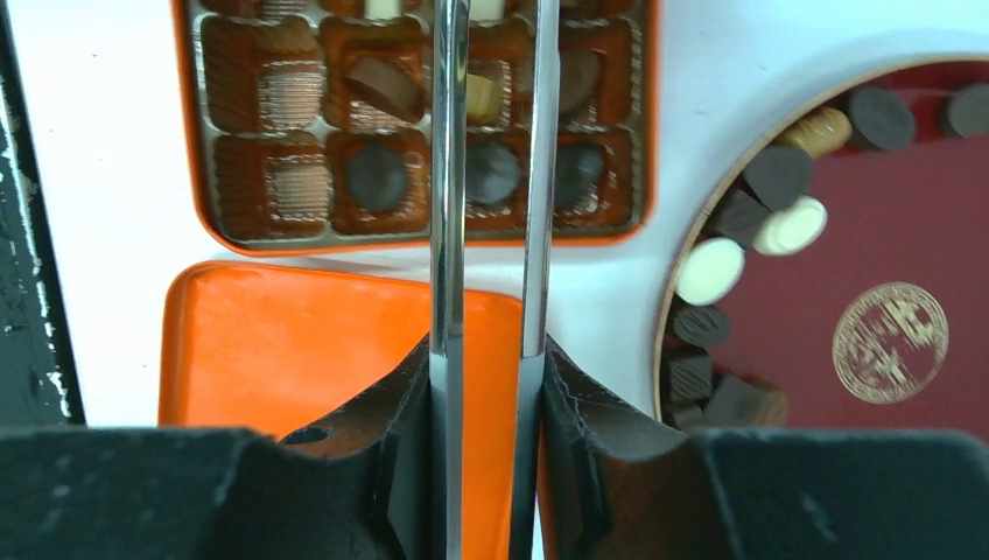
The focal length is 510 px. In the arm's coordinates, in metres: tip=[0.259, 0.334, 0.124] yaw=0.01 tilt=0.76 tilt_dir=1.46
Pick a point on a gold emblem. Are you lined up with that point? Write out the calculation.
Gold emblem: pixel (891, 333)
Spot straight below the gripper: (463, 286)
Error right in the image ≈ 0.243 m
Error up in the image ≈ -0.029 m
Image right, in the arm's axes = (cos(yaw), sin(yaw)) = (cos(0.01), sin(0.01)) = (1.000, 0.010)
Image up, in the arm's axes = (-sin(yaw), cos(yaw)) = (-0.010, 1.000)
Move = error right × image right + error up × image up = 0.243 × (1.000, 0.010) + (-0.029) × (-0.010, 1.000) = (0.243, -0.027) m
Target = tip + move = (0.259, 0.334) + (0.243, -0.027) = (0.502, 0.307) m
Distance to move = √(0.243² + (-0.027)²) = 0.244 m
Lined up (within 0.02 m)? 0.244 ≥ 0.02, so no
